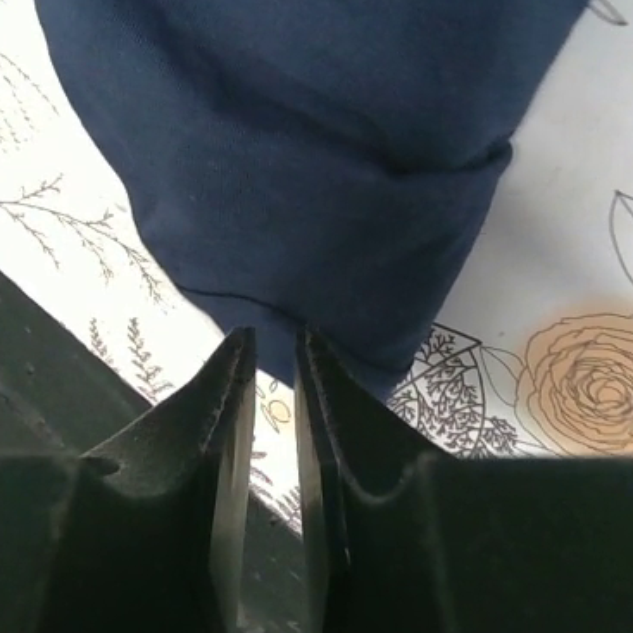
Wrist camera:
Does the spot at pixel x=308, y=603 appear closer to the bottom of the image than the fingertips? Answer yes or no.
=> Yes
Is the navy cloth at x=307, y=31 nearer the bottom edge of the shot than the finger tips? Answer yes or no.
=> No
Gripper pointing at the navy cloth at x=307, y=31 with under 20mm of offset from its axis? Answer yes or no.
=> No
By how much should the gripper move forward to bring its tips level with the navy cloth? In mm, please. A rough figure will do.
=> 47mm
